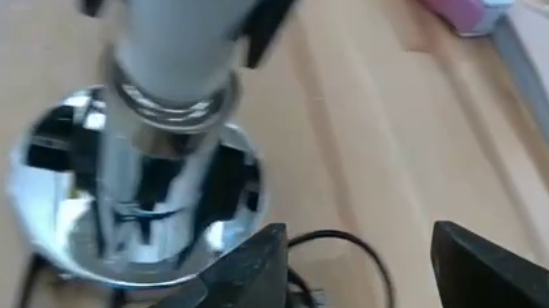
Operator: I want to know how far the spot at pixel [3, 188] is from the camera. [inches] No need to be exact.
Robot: 7
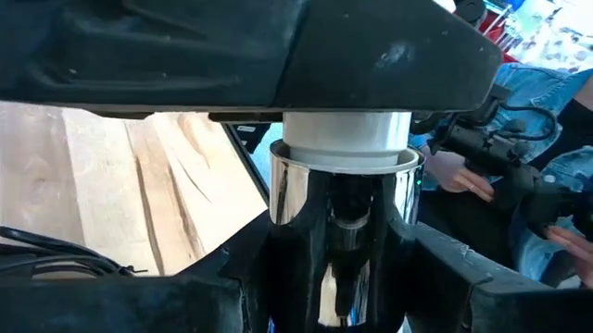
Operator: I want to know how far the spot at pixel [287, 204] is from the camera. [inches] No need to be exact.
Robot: 3
